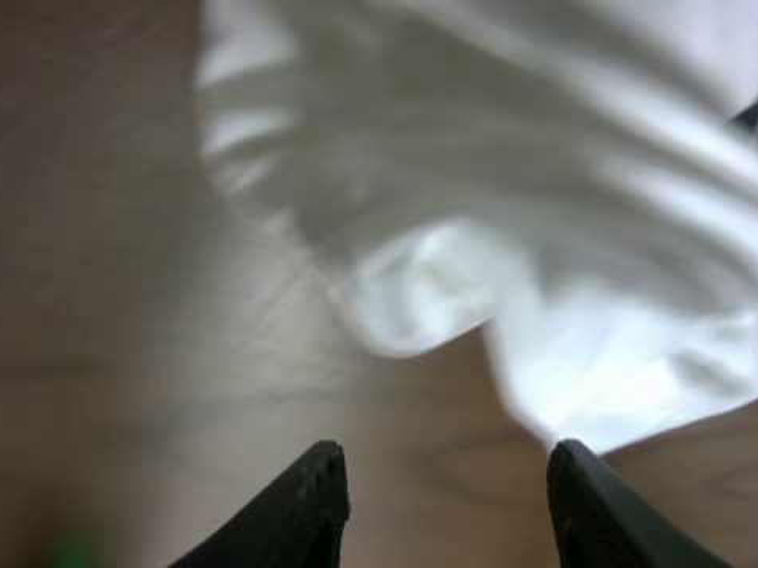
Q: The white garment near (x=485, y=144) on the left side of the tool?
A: no
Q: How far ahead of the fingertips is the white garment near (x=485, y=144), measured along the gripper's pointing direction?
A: ~84 mm
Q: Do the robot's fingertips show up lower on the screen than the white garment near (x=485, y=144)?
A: yes
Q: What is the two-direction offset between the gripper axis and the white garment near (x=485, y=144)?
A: 11 mm to the right / 43 mm up
